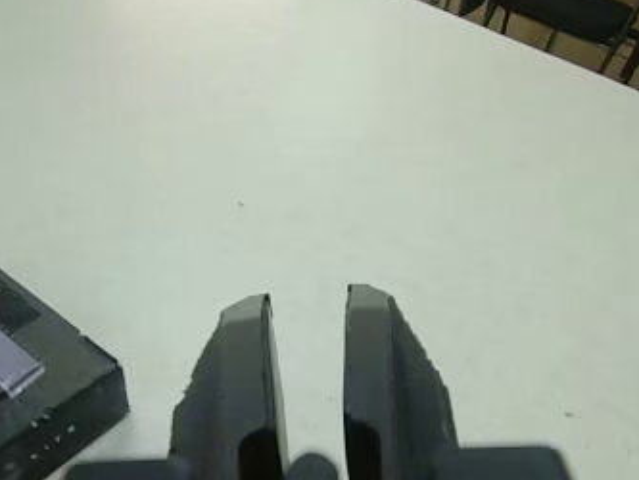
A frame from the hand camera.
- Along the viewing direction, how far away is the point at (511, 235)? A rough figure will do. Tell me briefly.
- It's roughly 325 millimetres from the lens.
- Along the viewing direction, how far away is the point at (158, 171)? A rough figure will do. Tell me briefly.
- It's roughly 320 millimetres from the lens.
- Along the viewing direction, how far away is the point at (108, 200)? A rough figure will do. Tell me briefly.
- It's roughly 291 millimetres from the lens.
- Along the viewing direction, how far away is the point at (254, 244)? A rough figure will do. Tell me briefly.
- It's roughly 282 millimetres from the lens.
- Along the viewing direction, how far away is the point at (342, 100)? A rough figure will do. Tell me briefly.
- It's roughly 430 millimetres from the lens.
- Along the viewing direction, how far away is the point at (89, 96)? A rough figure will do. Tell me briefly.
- It's roughly 375 millimetres from the lens.
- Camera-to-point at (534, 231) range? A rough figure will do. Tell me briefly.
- The point at (534, 231) sits about 331 millimetres away.
